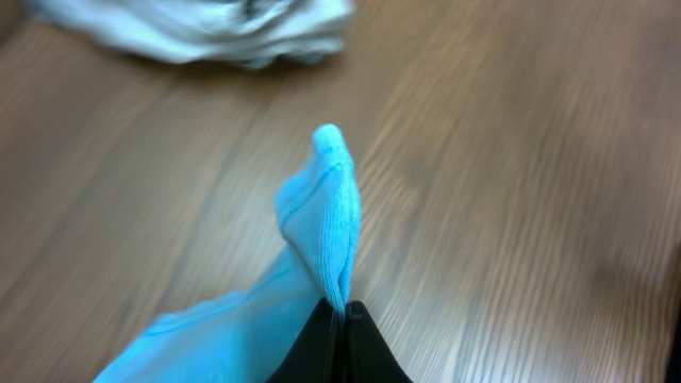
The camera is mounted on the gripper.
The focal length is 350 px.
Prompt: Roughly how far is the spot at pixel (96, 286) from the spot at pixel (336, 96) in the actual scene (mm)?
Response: 292 millimeters.

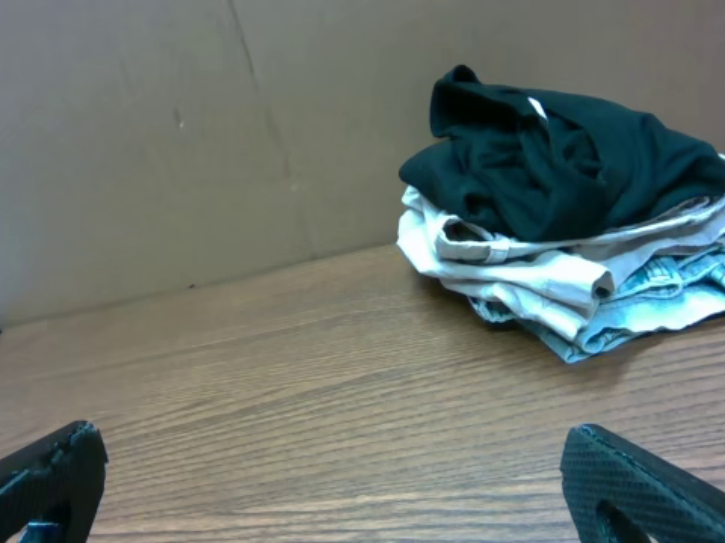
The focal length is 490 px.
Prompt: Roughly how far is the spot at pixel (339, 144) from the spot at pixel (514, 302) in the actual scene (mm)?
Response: 308 millimeters.

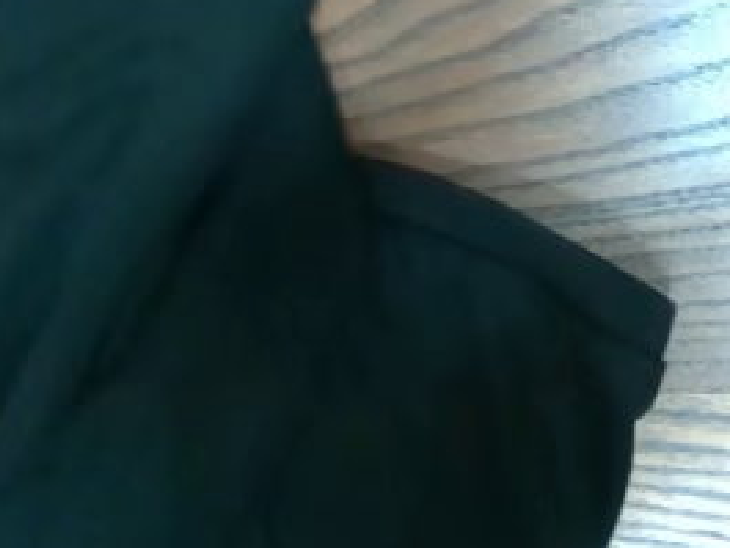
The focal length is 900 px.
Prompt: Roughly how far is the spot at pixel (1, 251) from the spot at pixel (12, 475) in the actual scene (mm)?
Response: 65 millimeters.

